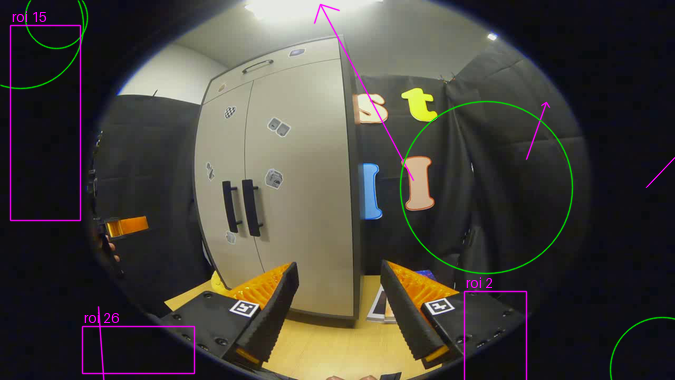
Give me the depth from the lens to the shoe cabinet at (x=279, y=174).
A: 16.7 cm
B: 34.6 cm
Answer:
B
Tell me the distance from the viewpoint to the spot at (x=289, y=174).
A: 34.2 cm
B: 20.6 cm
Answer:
A
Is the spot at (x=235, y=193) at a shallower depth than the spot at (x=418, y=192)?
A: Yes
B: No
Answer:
A
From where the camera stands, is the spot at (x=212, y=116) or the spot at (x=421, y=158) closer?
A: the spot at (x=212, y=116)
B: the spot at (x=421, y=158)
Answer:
A
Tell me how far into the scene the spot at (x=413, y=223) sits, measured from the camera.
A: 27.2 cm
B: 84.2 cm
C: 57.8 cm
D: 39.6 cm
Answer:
B
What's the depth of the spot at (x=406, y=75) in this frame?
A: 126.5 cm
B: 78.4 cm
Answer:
B
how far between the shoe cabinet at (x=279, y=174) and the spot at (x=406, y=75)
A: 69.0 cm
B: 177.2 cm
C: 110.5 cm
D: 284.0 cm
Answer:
C
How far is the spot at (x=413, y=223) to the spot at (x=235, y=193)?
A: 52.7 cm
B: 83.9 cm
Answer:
B
